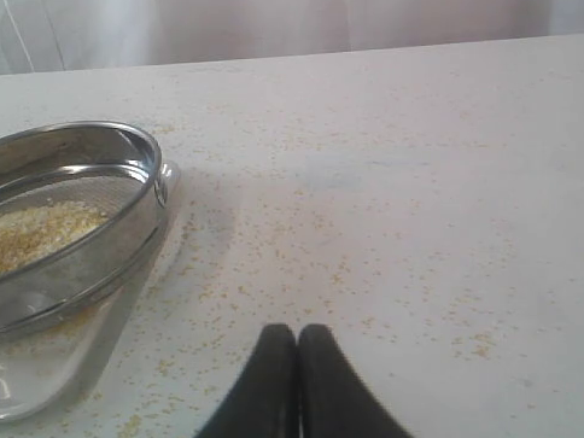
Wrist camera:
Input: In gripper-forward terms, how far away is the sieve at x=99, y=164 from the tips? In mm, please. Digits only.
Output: 392
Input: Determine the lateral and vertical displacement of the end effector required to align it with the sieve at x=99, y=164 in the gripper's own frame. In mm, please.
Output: 155 to the left; 65 down
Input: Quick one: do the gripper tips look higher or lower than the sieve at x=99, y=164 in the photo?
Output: lower
